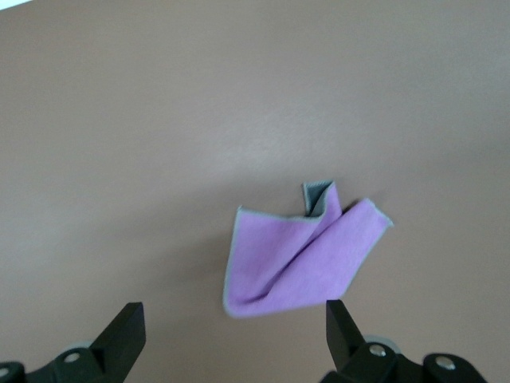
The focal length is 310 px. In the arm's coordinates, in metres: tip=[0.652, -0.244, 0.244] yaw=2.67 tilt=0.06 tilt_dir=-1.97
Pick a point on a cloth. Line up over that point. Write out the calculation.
Cloth: at (289, 262)
Going straight down, the gripper lands at: (248, 226)
Offset right in the image ≈ 0.056 m
Offset up in the image ≈ -0.052 m
Image right, in the arm's axes = (cos(yaw), sin(yaw)) = (cos(2.67), sin(2.67)) = (-0.891, 0.454)
Image up, in the arm's axes = (-sin(yaw), cos(yaw)) = (-0.454, -0.891)
Move = offset right × image right + offset up × image up = 0.056 × (-0.891, 0.454) + (-0.052) × (-0.454, -0.891) = (-0.026, 0.072) m
New position = tip + move = (0.652, -0.244) + (-0.026, 0.072) = (0.626, -0.172) m
Distance to move = √((-0.026)² + 0.072²) = 0.077 m
Already lined up (within 0.02 m)? 0.077 ≥ 0.02, so no
